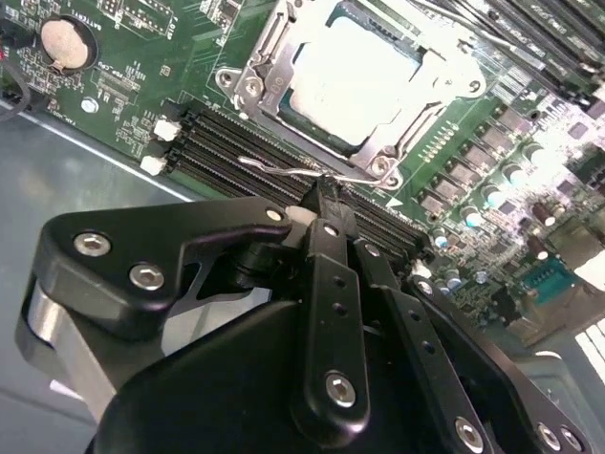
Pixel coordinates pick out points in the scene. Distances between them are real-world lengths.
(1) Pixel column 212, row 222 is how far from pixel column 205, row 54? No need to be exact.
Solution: 10 cm
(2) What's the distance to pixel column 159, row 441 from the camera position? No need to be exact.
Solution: 5 cm
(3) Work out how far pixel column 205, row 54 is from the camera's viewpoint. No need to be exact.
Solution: 16 cm
